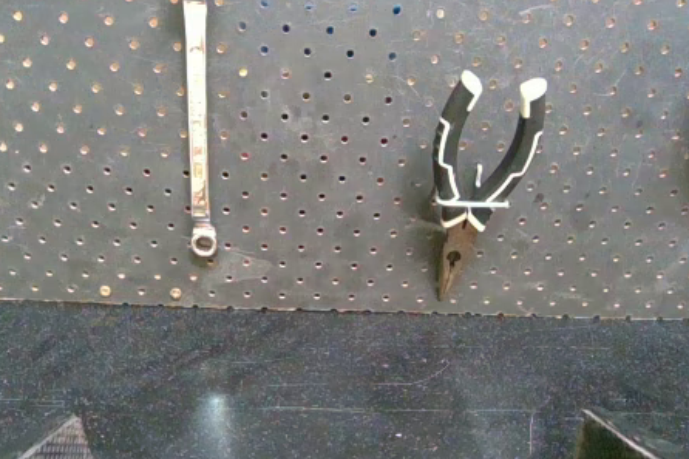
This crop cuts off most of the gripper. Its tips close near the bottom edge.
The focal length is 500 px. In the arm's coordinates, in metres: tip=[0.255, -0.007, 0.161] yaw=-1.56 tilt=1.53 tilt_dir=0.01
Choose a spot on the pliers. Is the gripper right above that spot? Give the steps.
Pliers: at (468, 201)
Spot straight below the gripper: below the picture
Error right in the picture ≈ 0.082 m
Error up in the picture ≈ 0.231 m
Picture right, in the arm's axes = (cos(yaw), sin(yaw)) = (cos(-1.56), sin(-1.56)) = (0.011, -1.000)
Picture up, in the arm's axes = (-sin(yaw), cos(yaw)) = (1.000, 0.011)
Move = error right × picture right + error up × picture up = 0.082 × (0.011, -1.000) + 0.231 × (1.000, 0.011) = (0.232, -0.079) m
Target = tip + move = (0.255, -0.007) + (0.232, -0.079) = (0.487, -0.086) m
Distance to move = √(0.232² + (-0.079)²) = 0.245 m
Lined up (within 0.02 m)? 0.245 ≥ 0.02, so no
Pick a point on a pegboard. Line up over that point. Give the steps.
Pegboard: at (11, 149)
Spot straight below the gripper: below the picture
Error right in the picture ≈ -0.216 m
Error up in the picture ≈ 0.240 m
Picture right, in the arm's axes = (cos(yaw), sin(yaw)) = (cos(-1.56), sin(-1.56)) = (0.011, -1.000)
Picture up, in the arm's axes = (-sin(yaw), cos(yaw)) = (1.000, 0.011)
Move = error right × picture right + error up × picture up = -0.216 × (0.011, -1.000) + 0.240 × (1.000, 0.011) = (0.238, 0.219) m
Target = tip + move = (0.255, -0.007) + (0.238, 0.219) = (0.493, 0.212) m
Distance to move = √(0.238² + 0.219²) = 0.323 m
Already lined up (within 0.02 m)? 0.323 ≥ 0.02, so no
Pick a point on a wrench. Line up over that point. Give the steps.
Wrench: at (196, 113)
Spot straight below the gripper: below the picture
Error right in the picture ≈ -0.093 m
Error up in the picture ≈ 0.248 m
Picture right, in the arm's axes = (cos(yaw), sin(yaw)) = (cos(-1.56), sin(-1.56)) = (0.011, -1.000)
Picture up, in the arm's axes = (-sin(yaw), cos(yaw)) = (1.000, 0.011)
Move = error right × picture right + error up × picture up = -0.093 × (0.011, -1.000) + 0.248 × (1.000, 0.011) = (0.247, 0.096) m
Target = tip + move = (0.255, -0.007) + (0.247, 0.096) = (0.502, 0.089) m
Distance to move = √(0.247² + 0.096²) = 0.265 m
Already lined up (within 0.02 m)? 0.265 ≥ 0.02, so no
